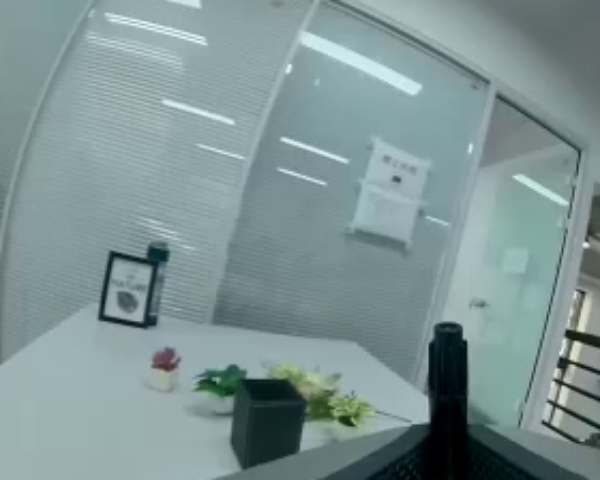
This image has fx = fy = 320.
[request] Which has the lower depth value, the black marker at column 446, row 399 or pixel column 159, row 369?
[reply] the black marker at column 446, row 399
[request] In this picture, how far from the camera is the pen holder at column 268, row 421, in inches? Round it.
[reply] 18 inches
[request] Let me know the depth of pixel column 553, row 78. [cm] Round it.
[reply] 168 centimetres
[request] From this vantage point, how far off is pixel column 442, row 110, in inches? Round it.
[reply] 64 inches
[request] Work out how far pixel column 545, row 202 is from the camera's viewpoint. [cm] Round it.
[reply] 176 centimetres
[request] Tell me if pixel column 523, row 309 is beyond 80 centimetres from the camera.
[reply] yep
